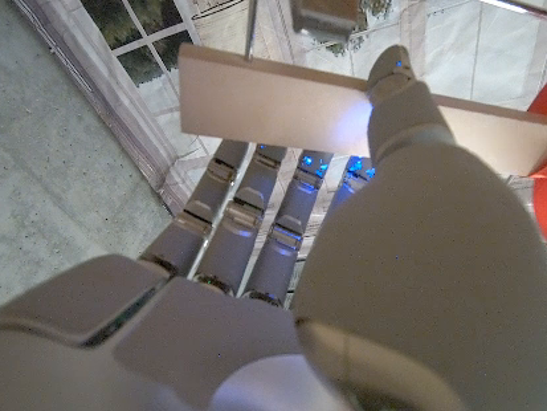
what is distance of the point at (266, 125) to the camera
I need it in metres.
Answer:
Looks like 0.128 m.
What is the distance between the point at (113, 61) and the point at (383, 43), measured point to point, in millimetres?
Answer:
Approximately 507 mm.
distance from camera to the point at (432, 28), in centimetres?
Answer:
46.3 cm from the camera.
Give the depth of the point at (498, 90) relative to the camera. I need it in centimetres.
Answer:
Approximately 49.5 cm.
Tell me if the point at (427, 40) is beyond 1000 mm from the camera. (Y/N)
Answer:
N
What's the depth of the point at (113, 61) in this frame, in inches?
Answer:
Roughly 24.2 in from the viewpoint.
